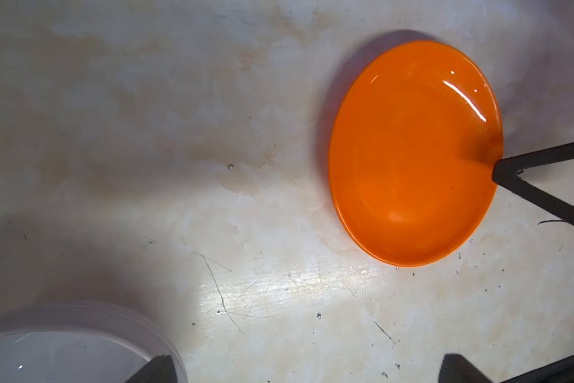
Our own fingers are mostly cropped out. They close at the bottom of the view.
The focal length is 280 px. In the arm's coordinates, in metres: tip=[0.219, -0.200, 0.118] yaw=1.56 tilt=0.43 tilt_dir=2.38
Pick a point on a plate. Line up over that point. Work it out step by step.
Plate: at (416, 132)
Spot straight below the gripper: (251, 268)
Gap right in the picture ~ 0.130 m
Gap up in the picture ~ 0.090 m
Picture right, in the arm's axes = (cos(yaw), sin(yaw)) = (cos(1.56), sin(1.56)) = (0.011, 1.000)
Picture up, in the arm's axes = (-sin(yaw), cos(yaw)) = (-1.000, 0.011)
Move = gap right * picture right + gap up * picture up = 0.130 * (0.011, 1.000) + 0.090 * (-1.000, 0.011) = (-0.089, 0.131) m
Target = tip + move = (0.219, -0.200) + (-0.089, 0.131) = (0.130, -0.069) m
Distance to move = sqrt((-0.089)**2 + 0.131**2) = 0.158 m
Lined up before the move (within 0.02 m)? 0.158 >= 0.02, so no
